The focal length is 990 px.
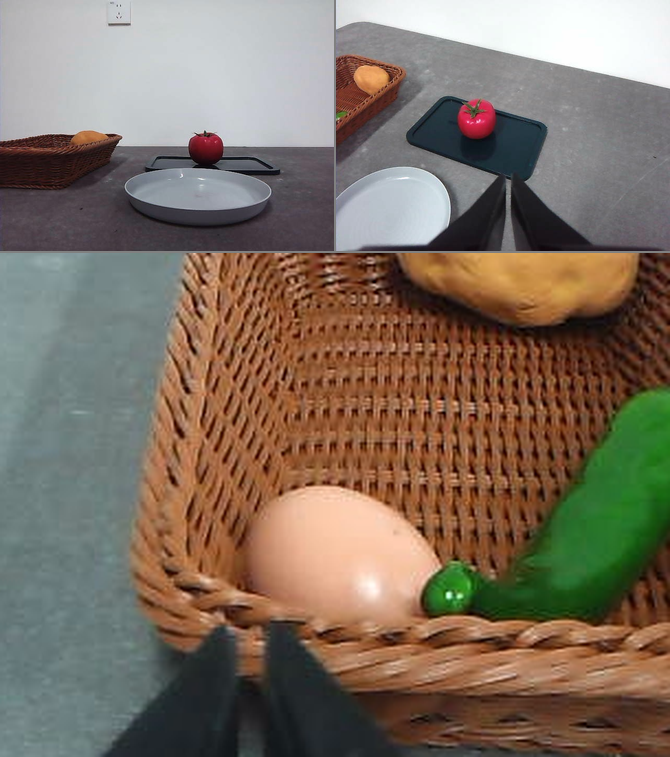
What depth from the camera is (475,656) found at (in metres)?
0.197

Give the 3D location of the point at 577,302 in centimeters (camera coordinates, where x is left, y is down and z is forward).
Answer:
(-9.2, -7.7, 38.5)

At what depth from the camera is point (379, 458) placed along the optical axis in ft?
1.101

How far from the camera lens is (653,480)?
0.287m

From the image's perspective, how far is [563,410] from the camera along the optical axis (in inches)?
14.39

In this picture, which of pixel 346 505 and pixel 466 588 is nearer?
pixel 466 588

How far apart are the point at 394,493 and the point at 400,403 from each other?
52 mm

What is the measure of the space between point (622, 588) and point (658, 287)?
0.163m

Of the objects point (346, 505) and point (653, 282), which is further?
point (653, 282)

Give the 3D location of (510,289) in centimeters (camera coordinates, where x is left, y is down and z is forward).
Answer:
(-6.6, -8.2, 37.9)

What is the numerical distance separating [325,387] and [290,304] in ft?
0.213

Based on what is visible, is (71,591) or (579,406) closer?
(71,591)

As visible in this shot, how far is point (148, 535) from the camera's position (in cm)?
22.0

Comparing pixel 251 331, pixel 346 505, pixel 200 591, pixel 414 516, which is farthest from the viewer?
pixel 251 331

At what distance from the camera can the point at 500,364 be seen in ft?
1.271

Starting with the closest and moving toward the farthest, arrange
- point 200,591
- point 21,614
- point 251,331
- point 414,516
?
1. point 200,591
2. point 21,614
3. point 414,516
4. point 251,331

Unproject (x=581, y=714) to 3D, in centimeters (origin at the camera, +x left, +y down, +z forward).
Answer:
(-5.4, 4.6, 23.3)

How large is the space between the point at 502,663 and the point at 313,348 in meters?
0.216

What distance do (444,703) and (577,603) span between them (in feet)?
0.163

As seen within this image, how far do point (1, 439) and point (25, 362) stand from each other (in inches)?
2.11

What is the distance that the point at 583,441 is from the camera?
352mm

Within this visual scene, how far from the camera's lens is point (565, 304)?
0.385 meters

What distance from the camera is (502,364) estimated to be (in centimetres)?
38.8
